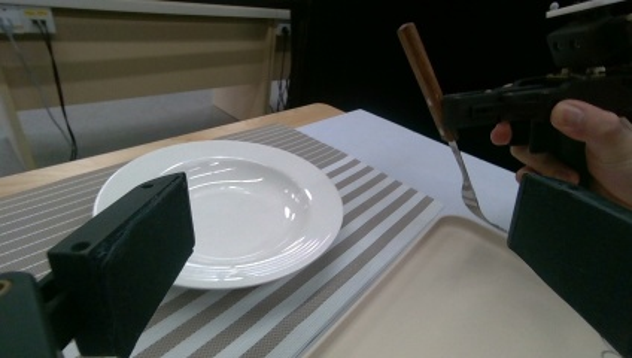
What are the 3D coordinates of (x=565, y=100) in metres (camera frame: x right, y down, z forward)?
(0.172, -0.054, 0.221)

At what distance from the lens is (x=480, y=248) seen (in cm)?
33.8

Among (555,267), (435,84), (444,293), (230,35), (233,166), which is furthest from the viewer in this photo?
(230,35)

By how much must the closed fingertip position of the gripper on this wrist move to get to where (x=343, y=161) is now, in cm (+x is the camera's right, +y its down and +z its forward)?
(3.0, -2.7, 35.4)

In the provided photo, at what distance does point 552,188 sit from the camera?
8.3cm

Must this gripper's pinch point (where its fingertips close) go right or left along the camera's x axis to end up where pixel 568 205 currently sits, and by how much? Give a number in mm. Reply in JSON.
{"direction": "right", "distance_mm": 52}

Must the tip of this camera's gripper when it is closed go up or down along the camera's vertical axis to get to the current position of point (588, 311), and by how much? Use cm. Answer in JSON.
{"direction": "down", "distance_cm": 2.9}

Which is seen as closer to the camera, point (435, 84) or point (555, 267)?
point (555, 267)

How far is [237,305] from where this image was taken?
0.796 ft

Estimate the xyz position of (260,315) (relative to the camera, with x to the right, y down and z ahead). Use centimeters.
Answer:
(-4.1, 10.1, 23.8)

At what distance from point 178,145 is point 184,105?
88.12 inches

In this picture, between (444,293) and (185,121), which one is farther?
(185,121)

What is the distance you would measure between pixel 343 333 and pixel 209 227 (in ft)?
0.507

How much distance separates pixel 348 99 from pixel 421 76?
1245 mm

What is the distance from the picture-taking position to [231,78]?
1.789 m

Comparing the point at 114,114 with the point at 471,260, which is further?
the point at 114,114

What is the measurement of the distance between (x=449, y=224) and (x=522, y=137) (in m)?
0.125

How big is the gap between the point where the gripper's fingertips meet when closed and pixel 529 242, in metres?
0.057

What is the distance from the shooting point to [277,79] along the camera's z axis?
202.6 centimetres

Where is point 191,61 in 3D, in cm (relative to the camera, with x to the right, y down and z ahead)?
(-60.6, -57.0, 156.8)

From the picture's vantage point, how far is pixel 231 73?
70.03 inches

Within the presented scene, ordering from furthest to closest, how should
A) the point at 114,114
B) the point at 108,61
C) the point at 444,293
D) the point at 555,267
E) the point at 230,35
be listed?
the point at 114,114 > the point at 230,35 > the point at 108,61 > the point at 444,293 > the point at 555,267

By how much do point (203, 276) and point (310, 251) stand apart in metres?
0.082

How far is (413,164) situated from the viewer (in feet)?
1.614

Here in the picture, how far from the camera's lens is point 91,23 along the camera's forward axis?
1.206m

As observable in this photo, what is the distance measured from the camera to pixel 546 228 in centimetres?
8.5

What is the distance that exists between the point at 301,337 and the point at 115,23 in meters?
1.482
